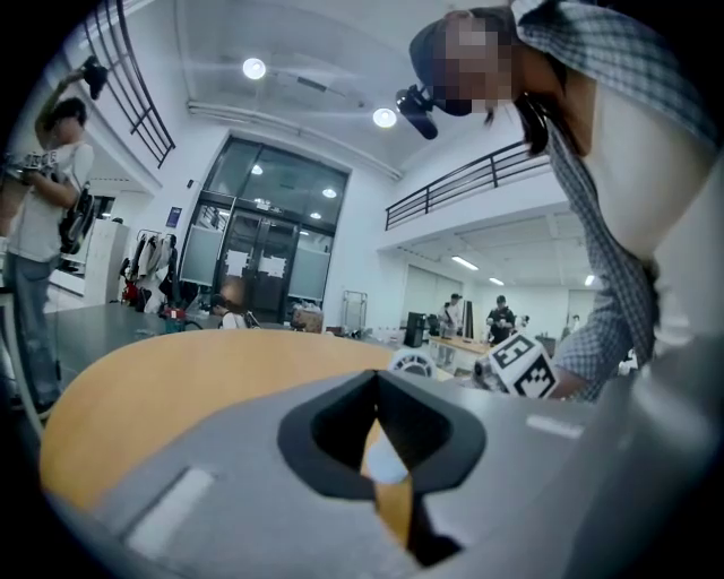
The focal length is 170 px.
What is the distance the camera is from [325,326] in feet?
10.115

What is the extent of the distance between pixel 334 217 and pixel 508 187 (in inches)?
119.30

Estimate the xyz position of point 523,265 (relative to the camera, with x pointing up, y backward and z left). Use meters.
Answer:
(0.480, -2.733, -3.214)

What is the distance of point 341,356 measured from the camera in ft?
1.842

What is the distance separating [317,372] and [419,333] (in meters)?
3.613

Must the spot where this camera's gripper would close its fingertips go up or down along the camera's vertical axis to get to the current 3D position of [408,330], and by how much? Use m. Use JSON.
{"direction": "down", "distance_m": 0.927}

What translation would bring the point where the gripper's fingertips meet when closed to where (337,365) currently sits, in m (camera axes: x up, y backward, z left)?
(-0.186, -0.388, 0.093)

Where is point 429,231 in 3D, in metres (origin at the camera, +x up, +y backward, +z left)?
(0.870, -2.421, -0.966)

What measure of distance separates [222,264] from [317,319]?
1992 millimetres

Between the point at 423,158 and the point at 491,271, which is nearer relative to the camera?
the point at 423,158

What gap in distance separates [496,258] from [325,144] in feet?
13.487

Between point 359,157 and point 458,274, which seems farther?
point 458,274

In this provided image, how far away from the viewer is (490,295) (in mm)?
4710

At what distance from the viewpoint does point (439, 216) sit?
2.276 metres

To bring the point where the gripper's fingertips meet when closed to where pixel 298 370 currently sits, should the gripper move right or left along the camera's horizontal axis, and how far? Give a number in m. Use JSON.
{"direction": "left", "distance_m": 0.192}

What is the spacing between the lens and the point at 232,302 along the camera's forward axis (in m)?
2.611

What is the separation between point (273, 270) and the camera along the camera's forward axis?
294.4cm

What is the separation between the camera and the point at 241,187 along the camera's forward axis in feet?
8.140

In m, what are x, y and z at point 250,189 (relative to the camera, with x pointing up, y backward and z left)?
(1.872, -2.593, 2.158)

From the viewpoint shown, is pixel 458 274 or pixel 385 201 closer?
pixel 385 201

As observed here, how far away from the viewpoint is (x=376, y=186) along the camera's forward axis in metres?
3.540

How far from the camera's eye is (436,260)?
4.118 metres

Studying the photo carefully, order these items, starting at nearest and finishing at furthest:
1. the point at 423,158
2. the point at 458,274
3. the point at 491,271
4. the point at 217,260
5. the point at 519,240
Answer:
the point at 519,240
the point at 217,260
the point at 423,158
the point at 491,271
the point at 458,274

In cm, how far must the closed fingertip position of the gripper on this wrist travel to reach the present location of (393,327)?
384.7

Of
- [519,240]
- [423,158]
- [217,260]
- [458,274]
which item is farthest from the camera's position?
[458,274]

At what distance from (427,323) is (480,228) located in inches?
112.53

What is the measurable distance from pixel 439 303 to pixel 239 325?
469.6 centimetres
